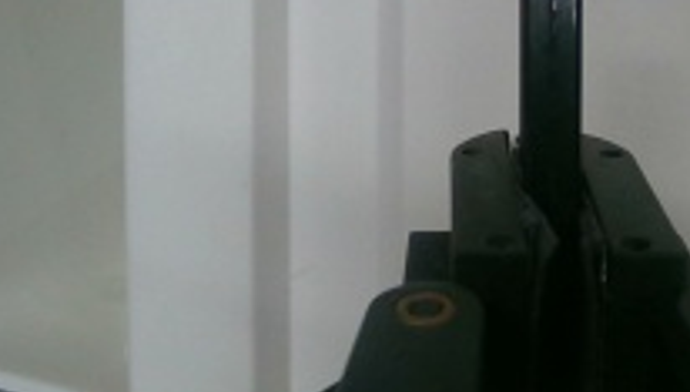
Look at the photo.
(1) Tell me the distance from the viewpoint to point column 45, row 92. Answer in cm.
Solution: 36.3 cm
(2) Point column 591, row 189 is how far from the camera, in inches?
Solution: 3.4 in
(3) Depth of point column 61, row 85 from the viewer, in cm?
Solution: 37.0 cm
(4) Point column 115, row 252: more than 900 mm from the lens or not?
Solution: Nope
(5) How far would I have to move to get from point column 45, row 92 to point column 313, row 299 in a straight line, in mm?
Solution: 231 mm
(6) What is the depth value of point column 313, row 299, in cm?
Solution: 18.6 cm
